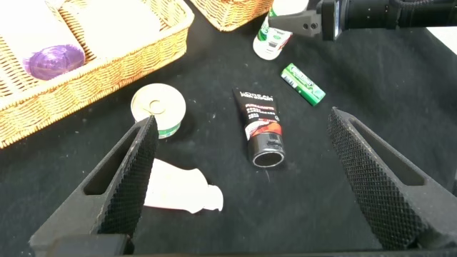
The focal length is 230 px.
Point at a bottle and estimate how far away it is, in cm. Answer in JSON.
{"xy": [180, 190], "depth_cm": 25.9}
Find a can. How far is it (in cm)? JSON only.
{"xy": [158, 100], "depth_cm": 28.9}
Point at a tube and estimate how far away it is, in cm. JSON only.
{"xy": [255, 103], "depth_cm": 34.5}
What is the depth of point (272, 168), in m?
0.330
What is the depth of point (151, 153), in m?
0.114
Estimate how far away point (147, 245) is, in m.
0.250
